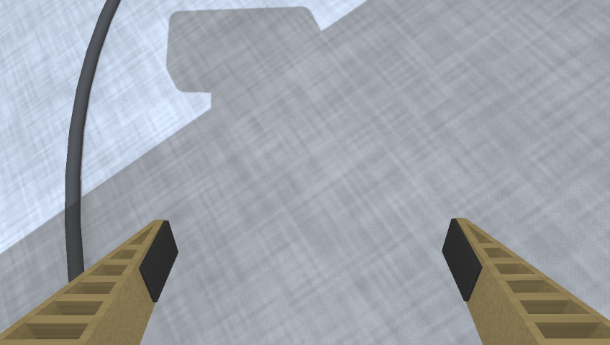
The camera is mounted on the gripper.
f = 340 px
Out of the point at 3,21 and the point at 605,301, which one is the farther away? The point at 3,21.
Out of the point at 55,172 and the point at 26,11, which one is the farther away? The point at 26,11.
i need the depth for the point at 527,101 11.6 centimetres.
